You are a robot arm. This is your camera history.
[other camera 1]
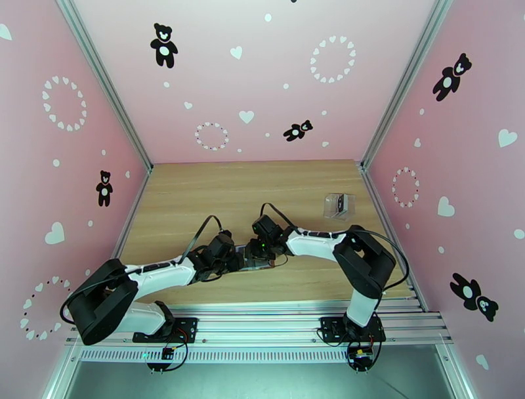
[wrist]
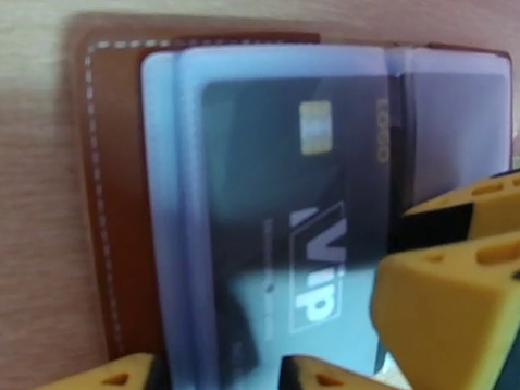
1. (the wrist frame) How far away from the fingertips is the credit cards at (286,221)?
3.6 centimetres in a straight line.
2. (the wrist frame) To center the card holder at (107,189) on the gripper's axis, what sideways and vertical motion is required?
Move 2.2 centimetres to the left and 3.9 centimetres up.
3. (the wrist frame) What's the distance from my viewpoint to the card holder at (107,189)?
That's 8.5 centimetres.
